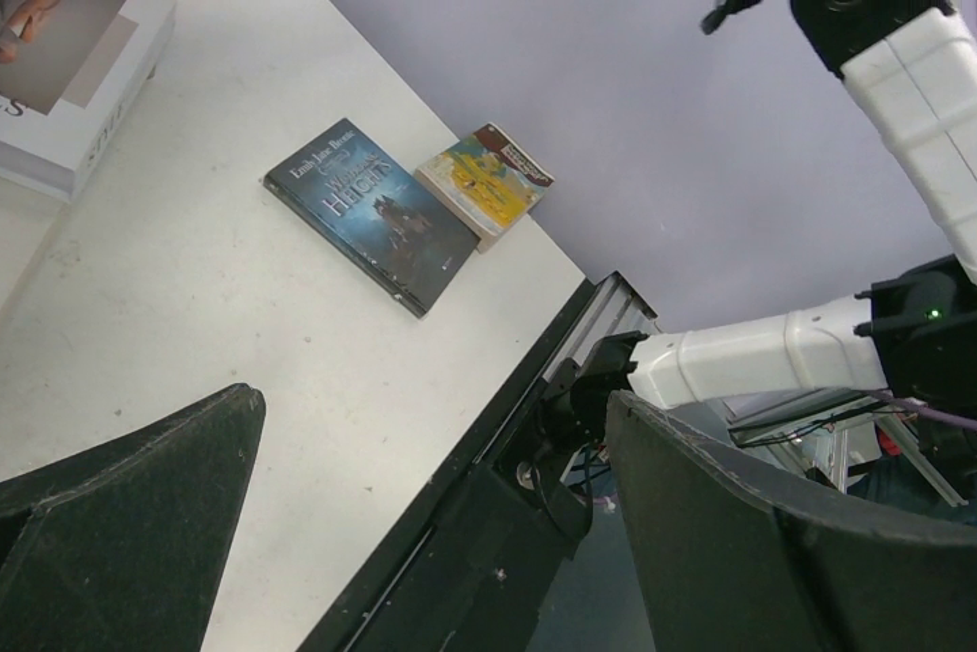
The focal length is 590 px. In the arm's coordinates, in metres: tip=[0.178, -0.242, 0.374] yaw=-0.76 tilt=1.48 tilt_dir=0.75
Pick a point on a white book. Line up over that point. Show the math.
White book: pixel (12, 75)
Where the gripper would land: (168, 596)
Error right in the image ≈ -0.202 m
Error up in the image ≈ 0.301 m
Image right, in the arm's axes = (cos(yaw), sin(yaw)) = (cos(-0.76), sin(-0.76)) = (0.725, -0.689)
Image up, in the arm's axes = (-sin(yaw), cos(yaw)) = (0.689, 0.725)
Move = error right × image right + error up × image up = -0.202 × (0.725, -0.689) + 0.301 × (0.689, 0.725) = (0.061, 0.357) m
New position = tip + move = (0.178, -0.242) + (0.061, 0.357) = (0.239, 0.115) m
Length of the move = √(0.061² + 0.357²) = 0.362 m
Lined up before moving (within 0.02 m)? 0.362 ≥ 0.02, so no
